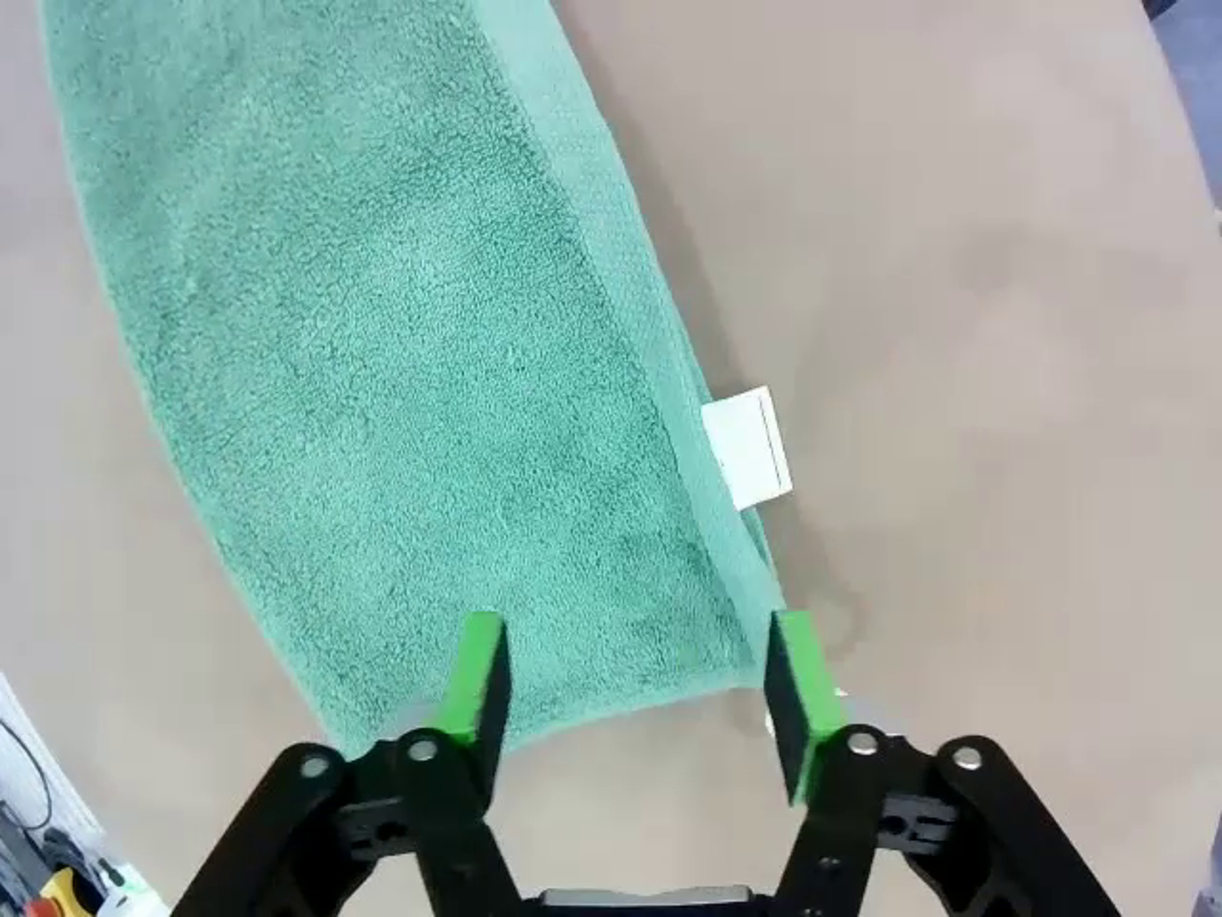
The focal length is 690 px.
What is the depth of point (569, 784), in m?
0.23
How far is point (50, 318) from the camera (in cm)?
20.9
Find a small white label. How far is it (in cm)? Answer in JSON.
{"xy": [739, 425], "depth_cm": 19.1}
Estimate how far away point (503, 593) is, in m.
0.21
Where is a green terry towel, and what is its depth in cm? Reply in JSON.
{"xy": [409, 344], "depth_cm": 19.5}
